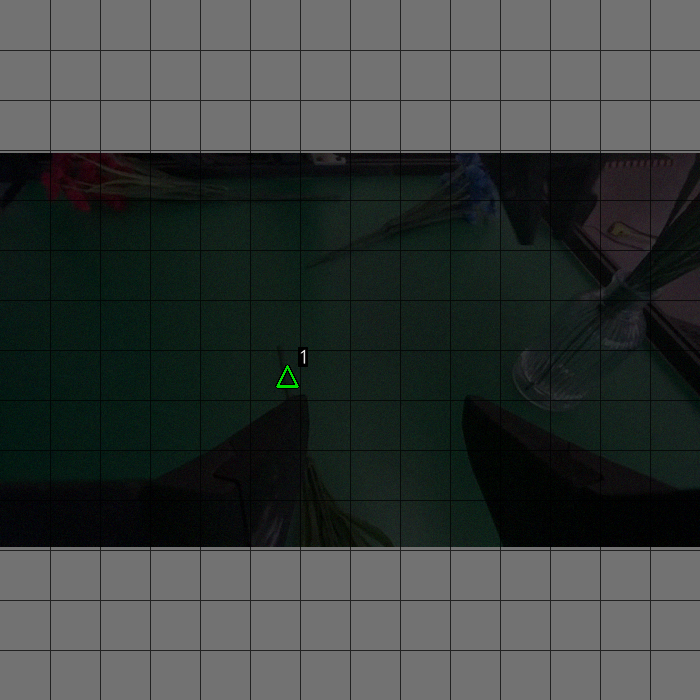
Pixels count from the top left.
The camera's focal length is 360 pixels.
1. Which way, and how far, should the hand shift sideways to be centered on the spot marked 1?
0.072 metres to the left
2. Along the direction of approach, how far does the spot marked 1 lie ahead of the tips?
0.193 metres
